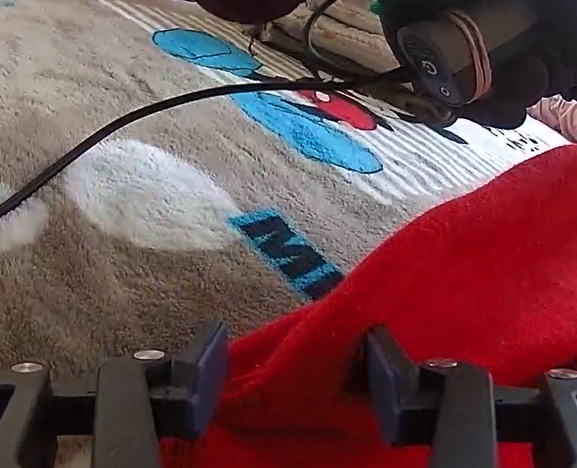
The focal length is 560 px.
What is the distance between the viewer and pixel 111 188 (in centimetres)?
20.4

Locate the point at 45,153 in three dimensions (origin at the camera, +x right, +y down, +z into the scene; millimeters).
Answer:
(-94, -30, 202)

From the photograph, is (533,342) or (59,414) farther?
(533,342)

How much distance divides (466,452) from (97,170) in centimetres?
18.0

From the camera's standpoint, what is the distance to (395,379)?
0.102 metres

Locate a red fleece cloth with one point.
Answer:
(491, 269)

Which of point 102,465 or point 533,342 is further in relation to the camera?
point 533,342

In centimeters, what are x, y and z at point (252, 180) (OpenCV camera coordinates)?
(-1.7, -2.5, 25.9)

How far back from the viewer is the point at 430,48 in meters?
0.214

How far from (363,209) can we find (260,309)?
0.391ft

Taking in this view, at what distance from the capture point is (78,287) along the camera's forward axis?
0.159 metres

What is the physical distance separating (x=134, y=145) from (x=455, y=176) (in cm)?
27.9

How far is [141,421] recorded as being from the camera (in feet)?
0.254

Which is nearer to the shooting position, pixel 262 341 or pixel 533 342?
pixel 262 341

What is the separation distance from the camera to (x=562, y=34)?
22.6cm

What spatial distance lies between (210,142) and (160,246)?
3.61 inches

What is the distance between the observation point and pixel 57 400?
0.086 meters

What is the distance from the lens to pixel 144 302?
167mm
